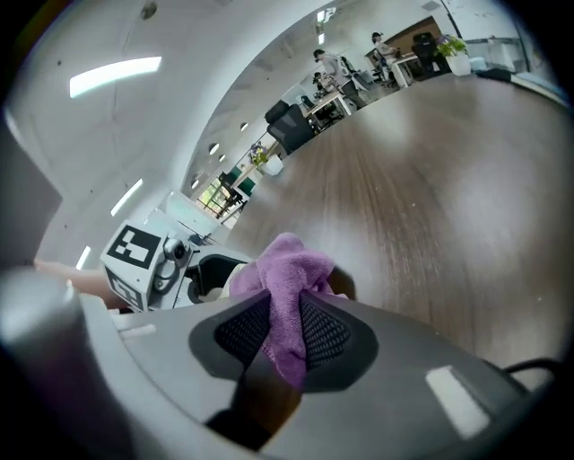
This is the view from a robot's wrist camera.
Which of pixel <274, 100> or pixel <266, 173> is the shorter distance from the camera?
pixel <266, 173>
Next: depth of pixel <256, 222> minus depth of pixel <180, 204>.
roughly -162.2 inches
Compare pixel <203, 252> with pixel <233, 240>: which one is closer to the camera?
pixel <203, 252>
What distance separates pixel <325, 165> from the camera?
roughly 12.2 inches
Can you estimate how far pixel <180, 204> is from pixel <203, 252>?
roughly 236.2 inches
